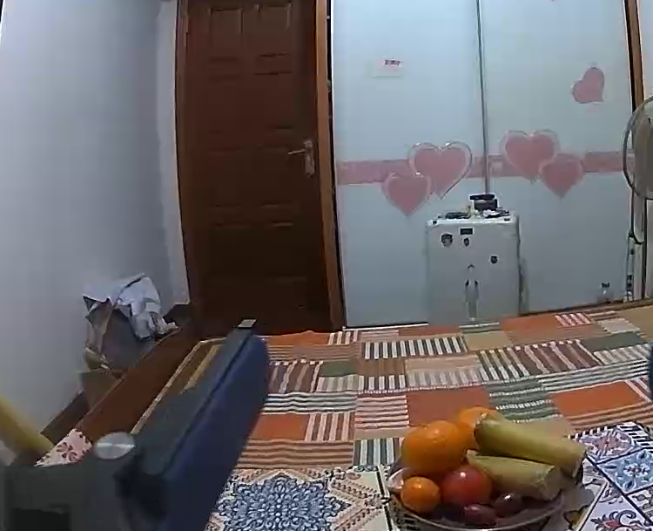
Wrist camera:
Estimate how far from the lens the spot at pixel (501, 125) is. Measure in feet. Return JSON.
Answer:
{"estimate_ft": 7.4}
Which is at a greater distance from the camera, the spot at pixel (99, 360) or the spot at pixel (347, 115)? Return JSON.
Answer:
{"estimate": "spot at pixel (347, 115)"}
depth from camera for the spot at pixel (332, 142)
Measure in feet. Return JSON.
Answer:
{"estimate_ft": 7.6}
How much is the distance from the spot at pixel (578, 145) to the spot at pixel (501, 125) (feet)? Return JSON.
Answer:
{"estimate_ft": 1.3}
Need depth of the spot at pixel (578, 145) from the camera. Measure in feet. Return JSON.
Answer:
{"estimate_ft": 7.4}
